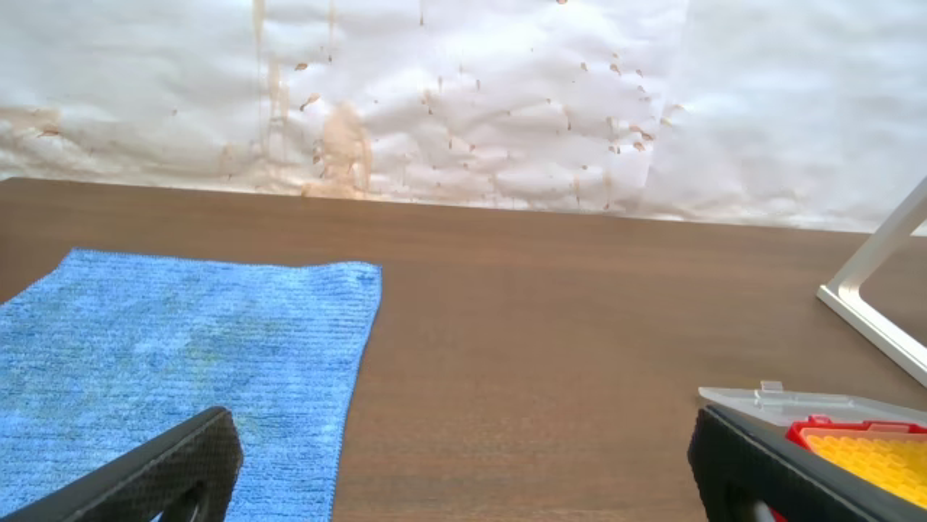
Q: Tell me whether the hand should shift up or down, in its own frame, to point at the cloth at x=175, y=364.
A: down
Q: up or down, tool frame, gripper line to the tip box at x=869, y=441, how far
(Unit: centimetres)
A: 12.4 centimetres down
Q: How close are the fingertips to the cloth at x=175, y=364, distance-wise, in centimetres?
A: approximately 31.2 centimetres
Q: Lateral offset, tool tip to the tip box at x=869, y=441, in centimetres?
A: 21.6 centimetres to the right
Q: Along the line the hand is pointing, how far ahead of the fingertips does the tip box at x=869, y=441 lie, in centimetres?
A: approximately 12.6 centimetres
